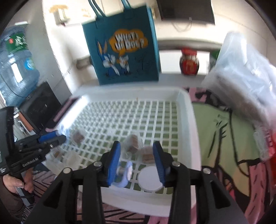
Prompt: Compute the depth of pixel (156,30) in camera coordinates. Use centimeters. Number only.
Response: 101.6

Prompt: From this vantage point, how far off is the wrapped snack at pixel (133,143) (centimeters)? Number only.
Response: 15.8

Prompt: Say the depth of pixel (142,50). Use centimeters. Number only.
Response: 30.8

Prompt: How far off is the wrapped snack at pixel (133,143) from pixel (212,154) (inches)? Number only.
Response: 5.5

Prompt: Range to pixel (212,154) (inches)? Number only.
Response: 5.5

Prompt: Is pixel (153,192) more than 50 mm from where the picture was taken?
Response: yep

